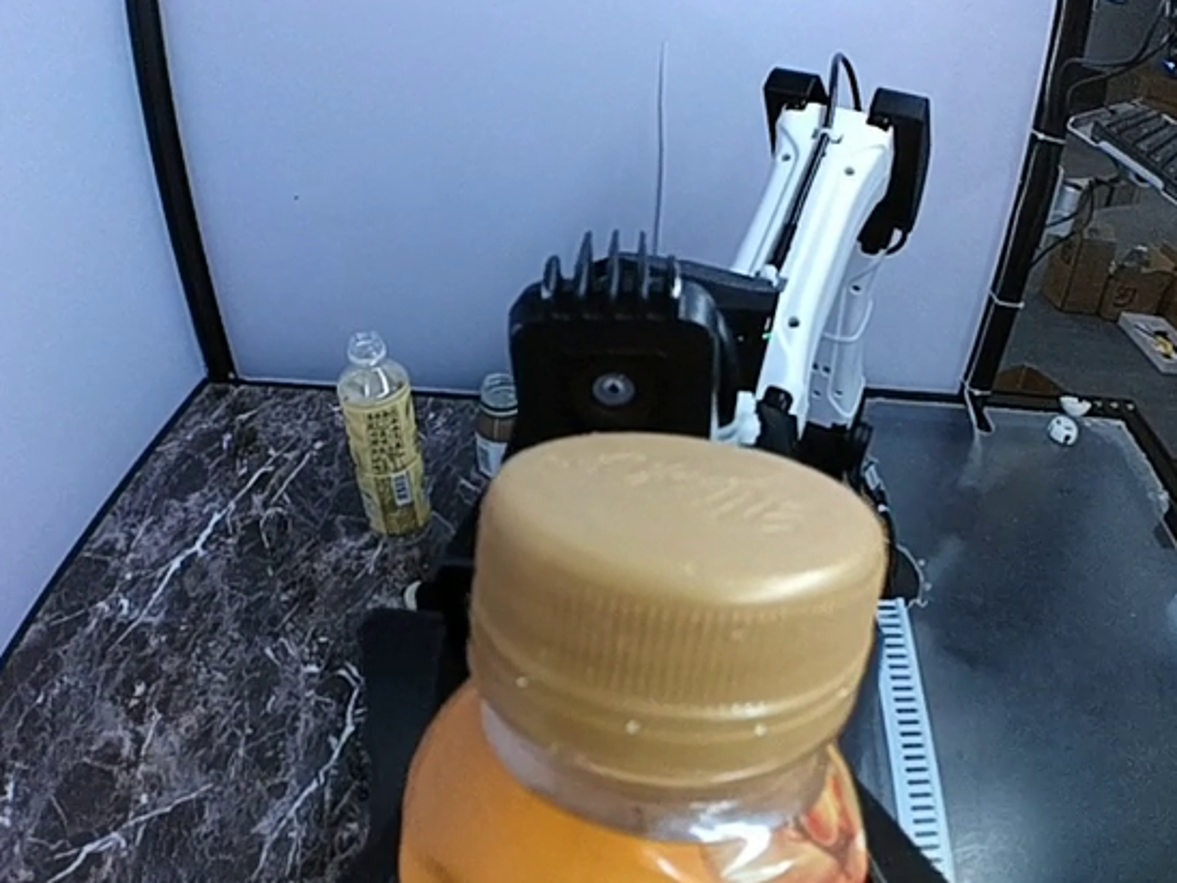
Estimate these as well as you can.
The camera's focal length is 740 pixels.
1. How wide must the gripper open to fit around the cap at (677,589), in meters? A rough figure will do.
Best guess: 0.04 m.
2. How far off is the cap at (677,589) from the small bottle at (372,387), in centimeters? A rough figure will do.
~55 cm
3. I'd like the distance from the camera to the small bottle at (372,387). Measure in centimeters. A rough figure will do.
About 57 cm from the camera.
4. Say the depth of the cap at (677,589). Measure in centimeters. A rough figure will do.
Estimated at 6 cm.
